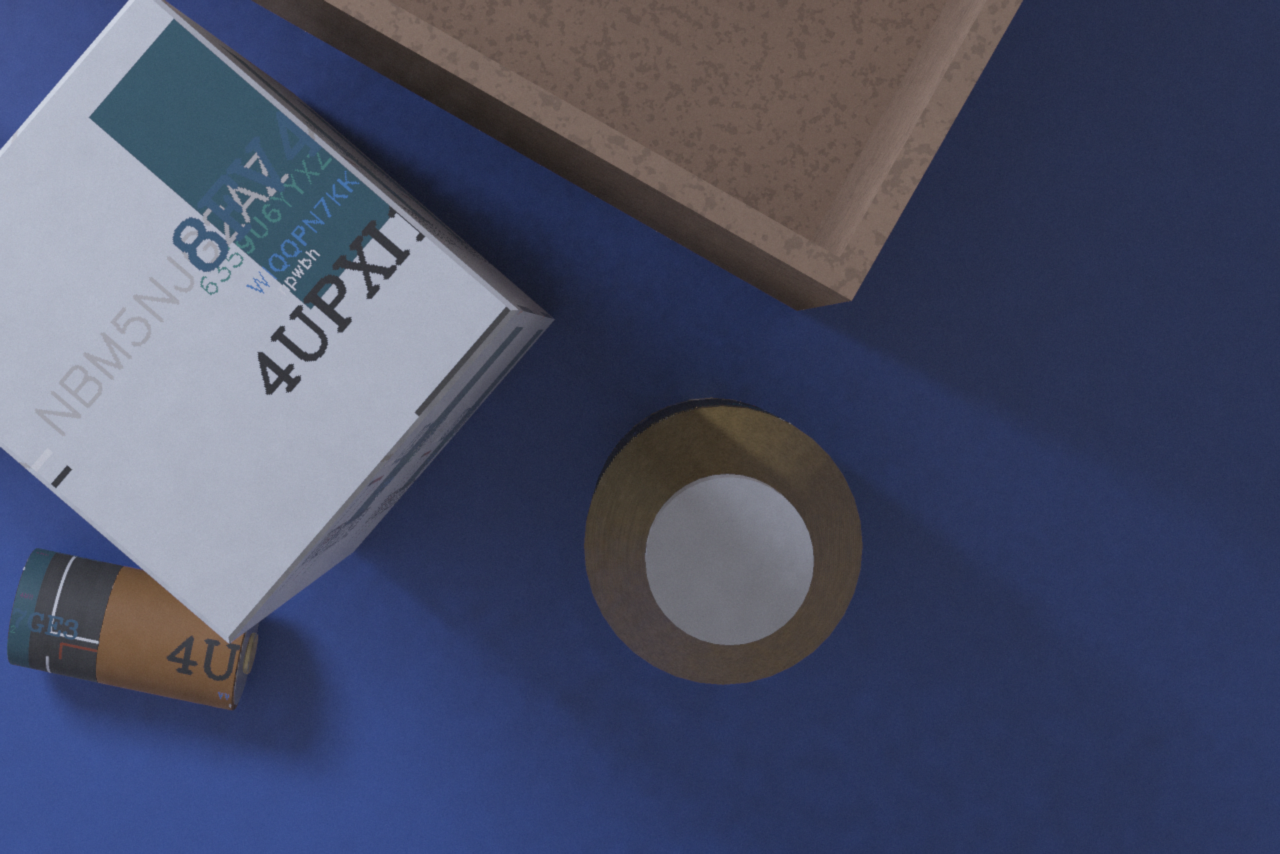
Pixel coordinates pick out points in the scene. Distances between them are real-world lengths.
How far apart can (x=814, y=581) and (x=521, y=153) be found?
148mm

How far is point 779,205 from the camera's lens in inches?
25.98

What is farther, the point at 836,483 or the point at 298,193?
the point at 836,483

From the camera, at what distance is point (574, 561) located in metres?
0.665

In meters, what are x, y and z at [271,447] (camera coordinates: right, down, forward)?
(-0.057, 0.003, 0.461)

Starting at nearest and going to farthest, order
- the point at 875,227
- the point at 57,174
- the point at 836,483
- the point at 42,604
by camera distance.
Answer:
the point at 57,174 < the point at 875,227 < the point at 836,483 < the point at 42,604

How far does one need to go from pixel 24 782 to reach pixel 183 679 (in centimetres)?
5.3

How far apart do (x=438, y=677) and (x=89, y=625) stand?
3.10 inches

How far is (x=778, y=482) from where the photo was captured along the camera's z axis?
1.816 feet

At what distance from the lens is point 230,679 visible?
64.1cm

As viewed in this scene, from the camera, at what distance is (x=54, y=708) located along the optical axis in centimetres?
66.6

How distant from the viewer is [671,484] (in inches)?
21.79

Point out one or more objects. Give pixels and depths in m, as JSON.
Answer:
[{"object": "bottle", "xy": [721, 542], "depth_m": 0.533}]

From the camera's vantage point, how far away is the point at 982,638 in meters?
0.666

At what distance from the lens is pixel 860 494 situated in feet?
2.181

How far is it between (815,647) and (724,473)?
0.045 metres

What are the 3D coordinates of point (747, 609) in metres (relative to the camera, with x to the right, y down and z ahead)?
(0.019, 0.033, 0.534)

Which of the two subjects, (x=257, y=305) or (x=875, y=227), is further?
(x=875, y=227)
